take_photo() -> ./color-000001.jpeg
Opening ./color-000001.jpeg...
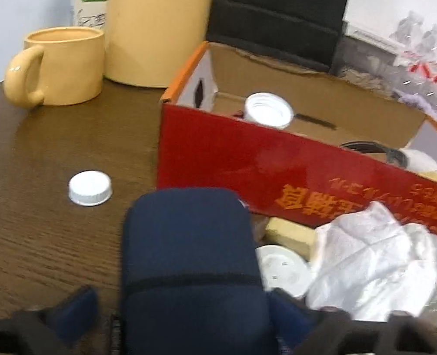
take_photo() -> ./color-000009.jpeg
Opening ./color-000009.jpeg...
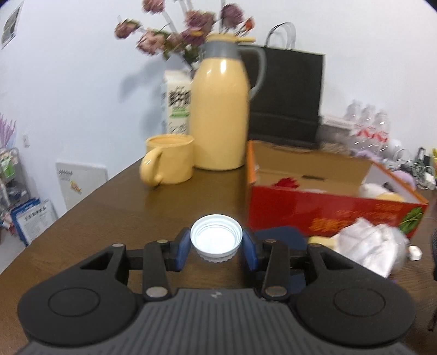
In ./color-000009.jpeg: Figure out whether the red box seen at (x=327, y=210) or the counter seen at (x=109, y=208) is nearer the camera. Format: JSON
{"estimate": "red box"}
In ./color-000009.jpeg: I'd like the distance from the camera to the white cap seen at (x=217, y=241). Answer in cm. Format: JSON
{"estimate_cm": 13.3}
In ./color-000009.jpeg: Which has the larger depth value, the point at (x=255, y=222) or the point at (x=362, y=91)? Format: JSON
{"estimate": "point at (x=362, y=91)"}
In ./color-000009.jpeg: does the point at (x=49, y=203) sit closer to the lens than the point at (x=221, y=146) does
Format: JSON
{"estimate": false}
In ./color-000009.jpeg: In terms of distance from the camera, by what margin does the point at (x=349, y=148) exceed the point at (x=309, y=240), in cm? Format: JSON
{"estimate_cm": 25.9}
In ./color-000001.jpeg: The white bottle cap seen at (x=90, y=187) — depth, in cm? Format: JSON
{"estimate_cm": 20.7}
